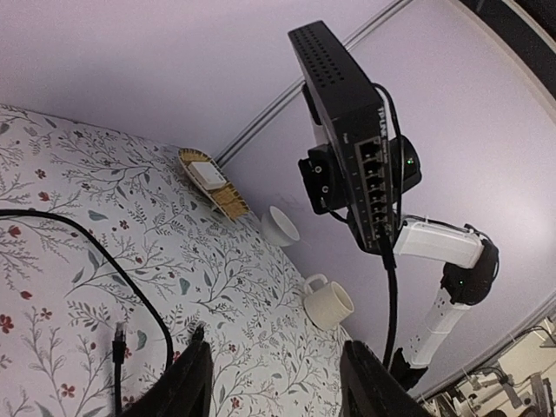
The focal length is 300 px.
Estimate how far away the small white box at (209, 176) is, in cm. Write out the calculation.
Real size ≈ 8.0 cm
Endpoints: (196, 161), (218, 187)
Size in pixels = sqrt((218 - 196)^2 + (187 - 161)^2) = 34 px
Distance = focal length * real size / size in pixels = 300 * 8.0 / 34 = 70.6 cm
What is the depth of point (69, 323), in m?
0.225
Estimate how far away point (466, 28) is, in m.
0.701
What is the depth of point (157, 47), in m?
0.438
